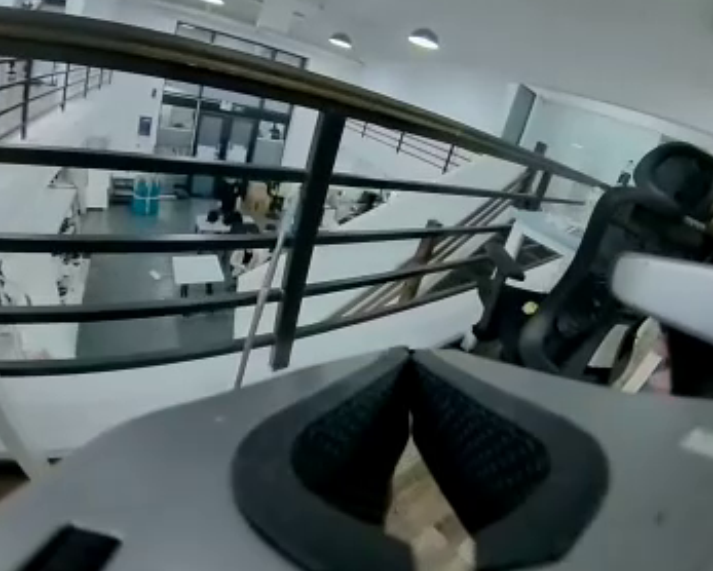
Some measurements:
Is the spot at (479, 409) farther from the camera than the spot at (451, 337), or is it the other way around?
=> The spot at (451, 337).
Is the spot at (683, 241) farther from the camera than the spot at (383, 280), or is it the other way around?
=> The spot at (383, 280).
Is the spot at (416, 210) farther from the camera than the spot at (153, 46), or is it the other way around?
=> The spot at (416, 210).
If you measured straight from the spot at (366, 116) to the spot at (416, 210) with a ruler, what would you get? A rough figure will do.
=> Roughly 284 centimetres.
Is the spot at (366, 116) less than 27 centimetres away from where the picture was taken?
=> No.
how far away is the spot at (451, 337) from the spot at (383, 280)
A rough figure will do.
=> Roughly 60 centimetres.
